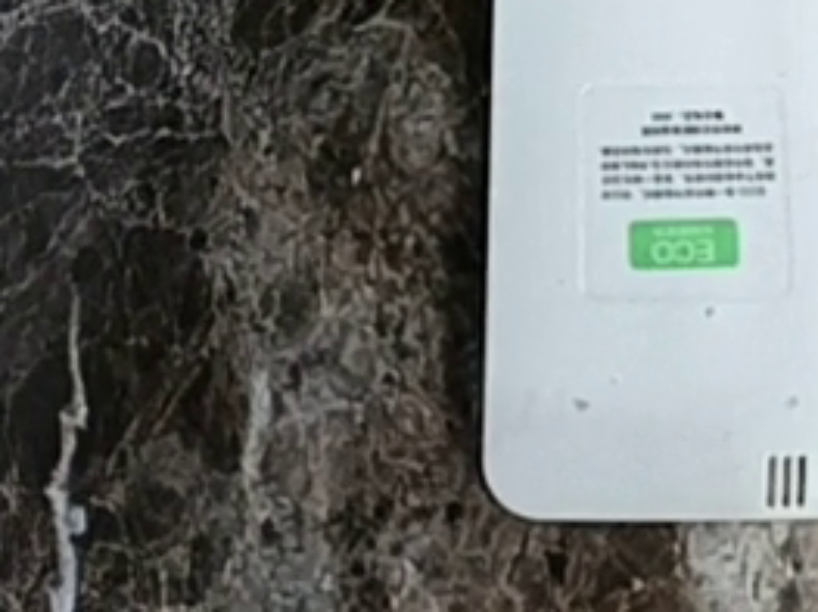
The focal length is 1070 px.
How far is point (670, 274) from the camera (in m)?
0.141
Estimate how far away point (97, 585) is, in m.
0.157
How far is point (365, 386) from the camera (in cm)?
16.0
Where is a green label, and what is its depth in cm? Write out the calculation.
Position in the image: (660, 243)
Opposite edges: (629, 245), (738, 245)
Size in pixels = 738 - 629 = 109 px
True size ≈ 1.5 cm
Depth = focal length · true size / size in pixels = 1070 · 1.5 / 109 = 14.7 cm
